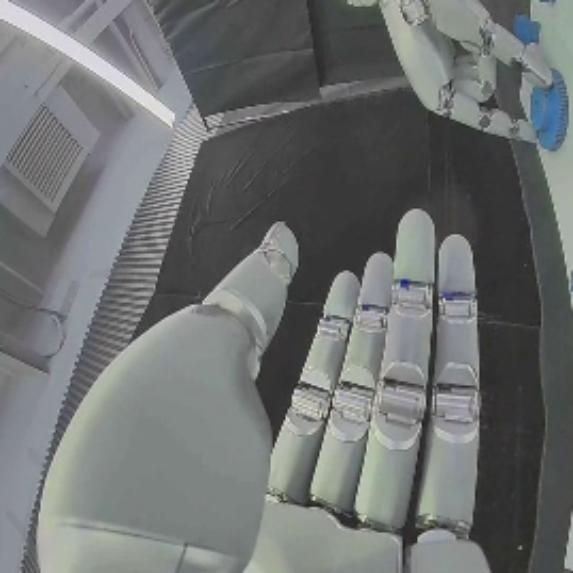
Operator: Distance of the surface at (71, 335) from the lens?
Robot: 1.33 m
Operator: Tell me the distance from the viewpoint to the surface at (150, 128).
Robot: 1.94 m
Operator: Which one is farther, camera-wise: the surface at (454, 145) or the surface at (86, 246)?
Robot: the surface at (86, 246)
